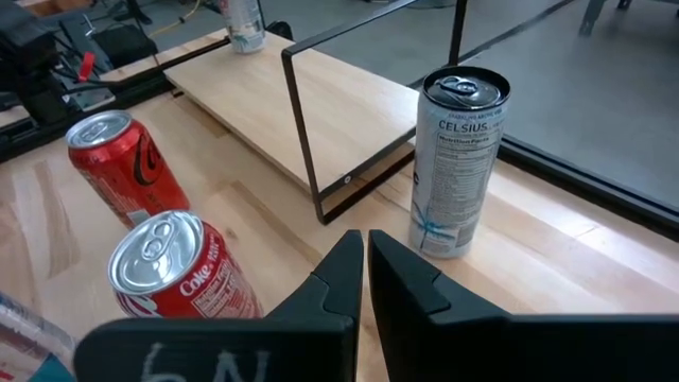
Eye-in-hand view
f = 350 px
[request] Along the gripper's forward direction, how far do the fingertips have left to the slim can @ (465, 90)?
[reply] 5.0 inches
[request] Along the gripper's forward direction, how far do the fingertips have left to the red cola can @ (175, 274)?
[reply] 2.3 inches
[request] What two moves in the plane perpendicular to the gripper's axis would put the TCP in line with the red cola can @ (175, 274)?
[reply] left by 3.8 inches, then down by 2.0 inches
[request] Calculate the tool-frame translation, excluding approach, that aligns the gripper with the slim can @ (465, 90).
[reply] right by 2.7 inches, then up by 1.5 inches
